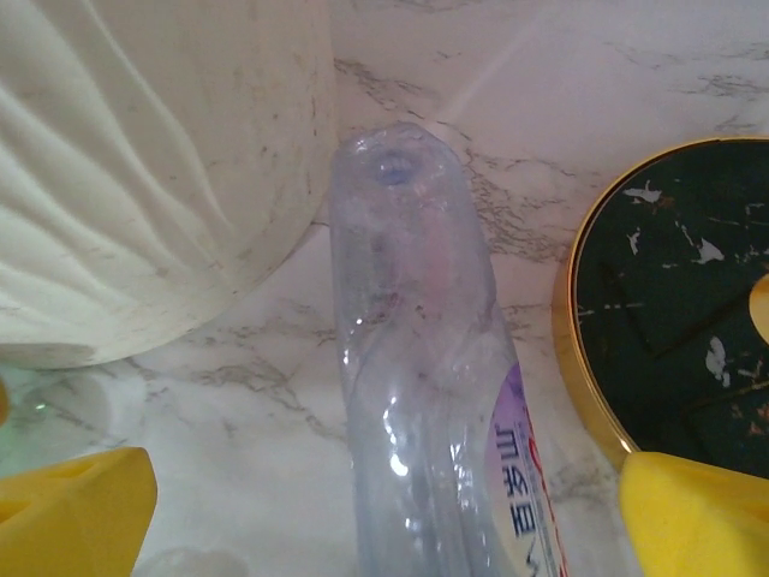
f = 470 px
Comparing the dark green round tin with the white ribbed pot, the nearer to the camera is the white ribbed pot.
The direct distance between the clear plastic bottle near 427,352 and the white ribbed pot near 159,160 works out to 8.3 cm.
